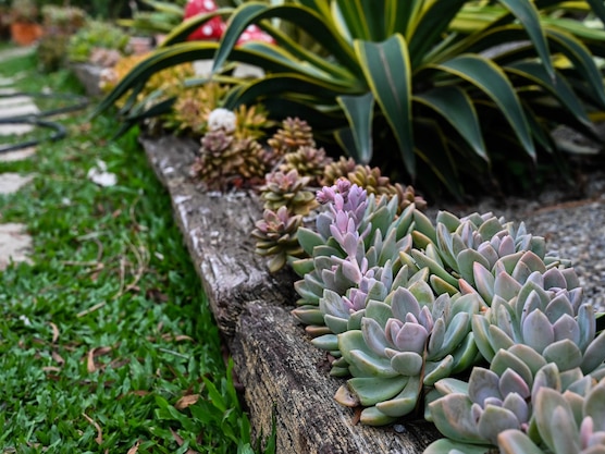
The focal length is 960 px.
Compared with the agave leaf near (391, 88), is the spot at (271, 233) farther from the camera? no
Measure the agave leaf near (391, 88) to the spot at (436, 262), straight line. 56.1 cm
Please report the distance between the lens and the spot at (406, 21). 175.6 cm
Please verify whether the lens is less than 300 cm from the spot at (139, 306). yes
